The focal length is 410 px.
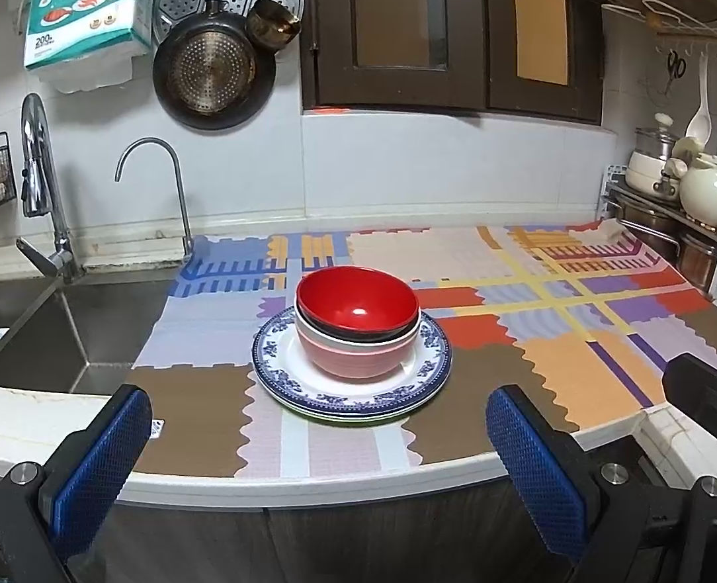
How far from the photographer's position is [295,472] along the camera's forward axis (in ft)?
1.043

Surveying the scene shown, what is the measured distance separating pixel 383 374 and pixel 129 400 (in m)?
0.332

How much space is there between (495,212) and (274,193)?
0.467 meters

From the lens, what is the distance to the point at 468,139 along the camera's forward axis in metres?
0.761

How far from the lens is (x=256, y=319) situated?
0.534 m

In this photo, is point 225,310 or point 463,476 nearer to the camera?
point 463,476

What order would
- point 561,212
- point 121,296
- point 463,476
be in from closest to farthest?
point 463,476, point 121,296, point 561,212

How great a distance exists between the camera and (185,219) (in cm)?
66.0

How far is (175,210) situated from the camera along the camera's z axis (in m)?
0.736

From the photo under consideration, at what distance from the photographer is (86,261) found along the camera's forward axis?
28.08 inches

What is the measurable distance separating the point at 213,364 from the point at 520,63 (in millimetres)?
868

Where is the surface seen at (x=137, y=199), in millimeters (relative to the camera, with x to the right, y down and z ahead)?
(-438, -182, 711)

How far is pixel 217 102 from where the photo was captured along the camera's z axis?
2.018 feet

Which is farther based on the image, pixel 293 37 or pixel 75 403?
pixel 293 37

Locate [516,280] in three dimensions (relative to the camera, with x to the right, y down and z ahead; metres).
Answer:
(0.262, -0.015, 0.638)

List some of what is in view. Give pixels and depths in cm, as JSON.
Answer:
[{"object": "pink bowl", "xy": [357, 358], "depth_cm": 36.3}, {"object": "red bowl", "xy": [357, 302], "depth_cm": 43.5}, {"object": "colourful mat", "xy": [555, 352], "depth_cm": 46.6}, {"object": "blue-and-white patterned plate", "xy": [288, 388], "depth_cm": 37.8}, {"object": "steel sink", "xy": [13, 339], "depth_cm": 48.2}]

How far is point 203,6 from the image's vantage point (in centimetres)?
55.0

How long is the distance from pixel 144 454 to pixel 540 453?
0.352m
